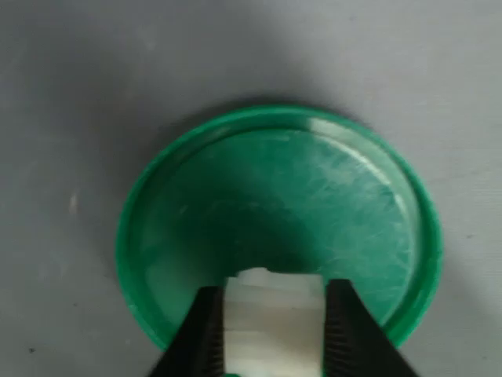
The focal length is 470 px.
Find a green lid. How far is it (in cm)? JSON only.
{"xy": [345, 205], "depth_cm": 13.2}
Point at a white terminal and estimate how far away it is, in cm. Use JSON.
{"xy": [272, 326], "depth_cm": 11.3}
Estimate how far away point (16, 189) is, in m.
0.139
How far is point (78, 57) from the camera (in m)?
0.124
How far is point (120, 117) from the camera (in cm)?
13.0
